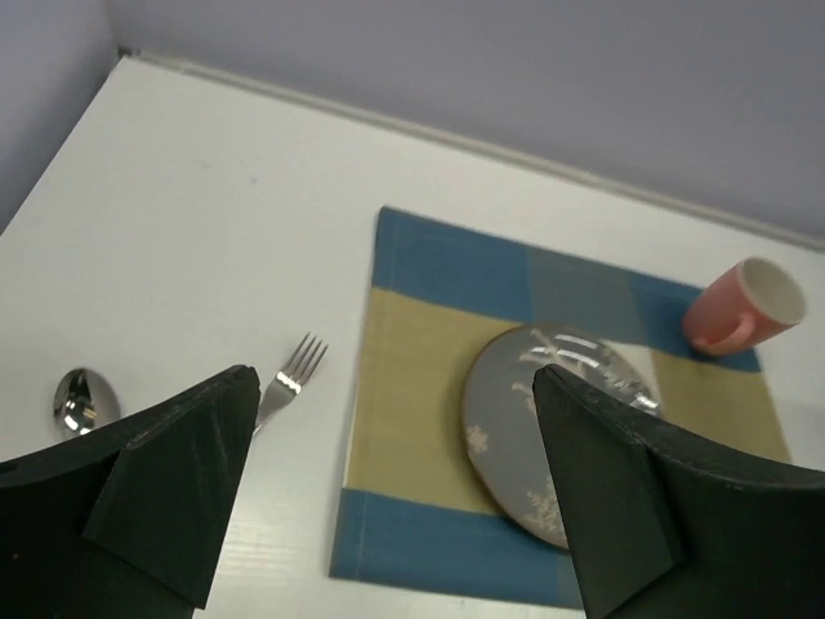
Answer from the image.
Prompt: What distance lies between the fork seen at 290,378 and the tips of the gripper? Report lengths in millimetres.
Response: Distance is 300mm.

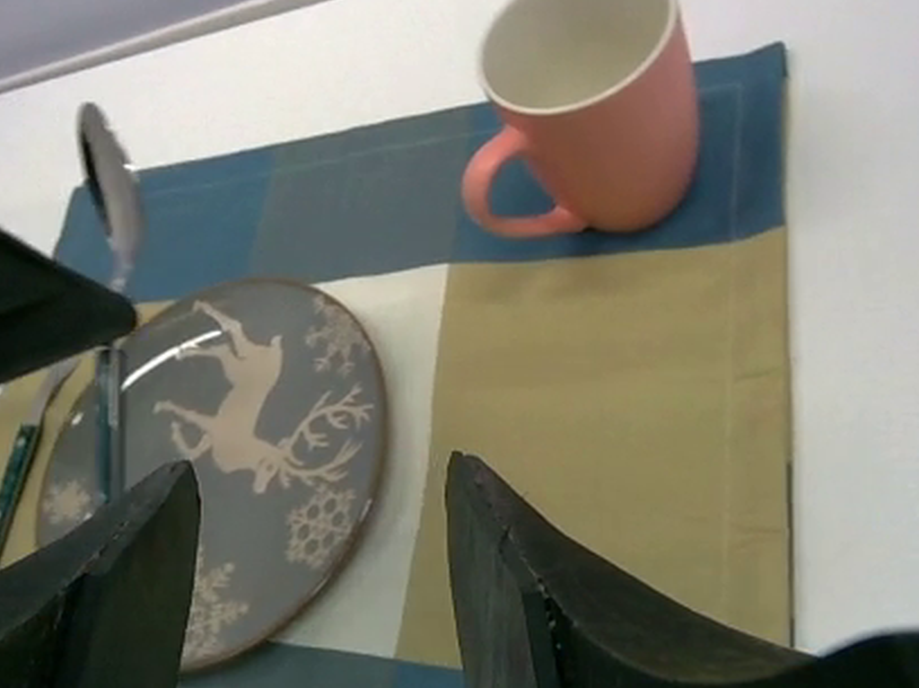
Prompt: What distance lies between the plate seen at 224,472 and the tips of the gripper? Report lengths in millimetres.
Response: Distance is 316mm.

